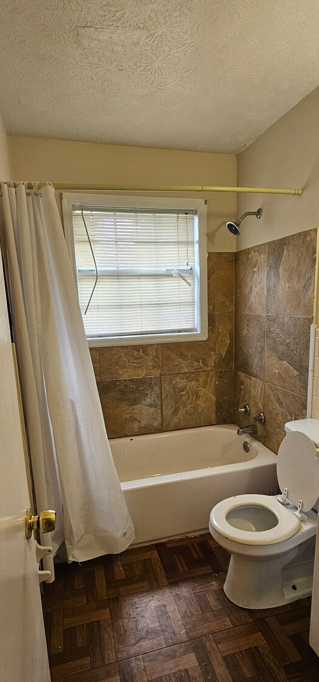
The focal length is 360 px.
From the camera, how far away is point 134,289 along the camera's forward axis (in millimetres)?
2555

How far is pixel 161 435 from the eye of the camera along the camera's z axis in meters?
2.62

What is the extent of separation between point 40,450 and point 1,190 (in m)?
1.18

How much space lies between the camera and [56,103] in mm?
1926

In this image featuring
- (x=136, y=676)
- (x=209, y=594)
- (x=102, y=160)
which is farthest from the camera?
(x=102, y=160)

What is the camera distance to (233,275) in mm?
2718

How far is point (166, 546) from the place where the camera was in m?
2.02

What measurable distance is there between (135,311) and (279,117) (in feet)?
4.61

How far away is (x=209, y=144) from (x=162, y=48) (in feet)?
3.25

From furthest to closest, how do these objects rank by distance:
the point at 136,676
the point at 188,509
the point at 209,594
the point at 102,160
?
the point at 102,160, the point at 188,509, the point at 209,594, the point at 136,676

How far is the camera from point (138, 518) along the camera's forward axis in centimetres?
200

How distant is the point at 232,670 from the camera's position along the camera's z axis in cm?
129

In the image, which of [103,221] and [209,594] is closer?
[209,594]

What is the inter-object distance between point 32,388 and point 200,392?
1402 millimetres

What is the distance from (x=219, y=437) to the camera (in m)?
2.72

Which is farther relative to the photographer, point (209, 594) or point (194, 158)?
point (194, 158)

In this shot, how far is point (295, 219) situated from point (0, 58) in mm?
1507

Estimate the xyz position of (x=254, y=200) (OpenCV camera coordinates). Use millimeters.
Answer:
(616, -902, 2407)

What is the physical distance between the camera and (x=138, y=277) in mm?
2557

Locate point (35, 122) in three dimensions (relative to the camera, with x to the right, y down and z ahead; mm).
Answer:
(-682, -1193, 2126)

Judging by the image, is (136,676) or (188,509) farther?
(188,509)

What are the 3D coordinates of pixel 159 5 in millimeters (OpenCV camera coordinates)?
(1, -1127, 1327)

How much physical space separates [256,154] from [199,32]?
1.04 meters
